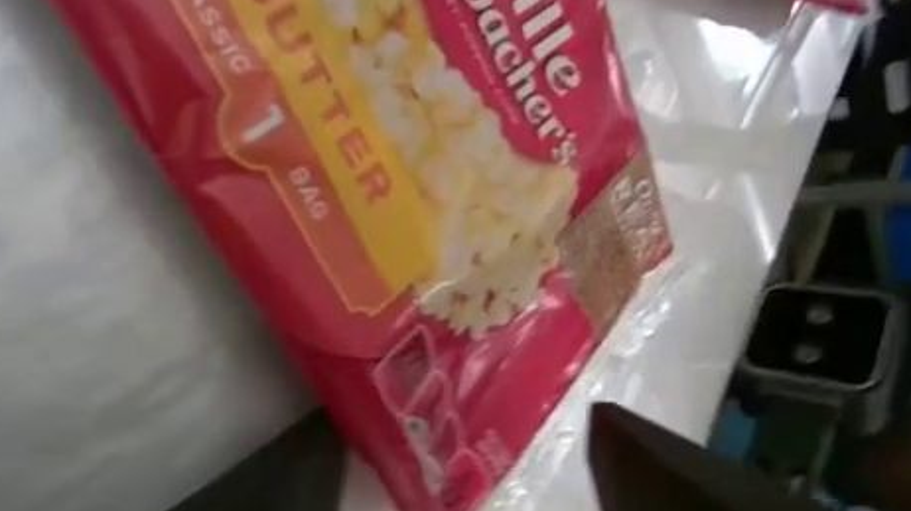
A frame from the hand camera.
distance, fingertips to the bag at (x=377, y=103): 56 mm
